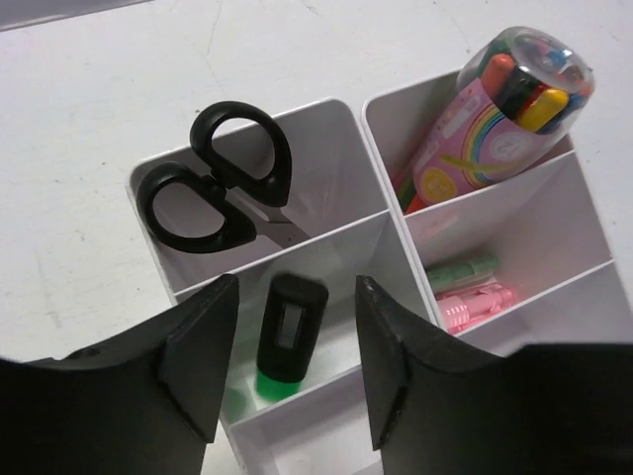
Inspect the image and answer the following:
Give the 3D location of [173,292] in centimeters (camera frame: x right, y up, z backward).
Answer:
(-5.2, -1.9, -14.8)

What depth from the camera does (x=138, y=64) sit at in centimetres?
36.1

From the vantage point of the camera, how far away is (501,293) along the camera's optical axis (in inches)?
10.07

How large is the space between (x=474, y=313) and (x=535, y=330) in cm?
4.3

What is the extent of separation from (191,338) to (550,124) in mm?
148

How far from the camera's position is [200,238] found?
0.541 feet

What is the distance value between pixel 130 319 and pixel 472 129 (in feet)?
0.761

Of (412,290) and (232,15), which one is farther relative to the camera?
(232,15)

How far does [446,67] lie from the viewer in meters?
0.365

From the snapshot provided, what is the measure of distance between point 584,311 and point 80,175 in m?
0.355

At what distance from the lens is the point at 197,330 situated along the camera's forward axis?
0.319ft

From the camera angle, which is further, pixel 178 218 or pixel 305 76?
pixel 305 76

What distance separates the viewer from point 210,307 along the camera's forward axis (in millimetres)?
109

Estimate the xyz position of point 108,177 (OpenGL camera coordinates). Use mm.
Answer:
(-159, 50, -305)

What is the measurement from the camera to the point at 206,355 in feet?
0.343

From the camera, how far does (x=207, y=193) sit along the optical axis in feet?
0.492

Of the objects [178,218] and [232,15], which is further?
[232,15]

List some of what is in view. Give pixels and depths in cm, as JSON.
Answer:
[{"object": "stubby green marker", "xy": [288, 336], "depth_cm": 16.8}, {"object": "containers", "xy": [326, 168], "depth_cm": 19.1}]
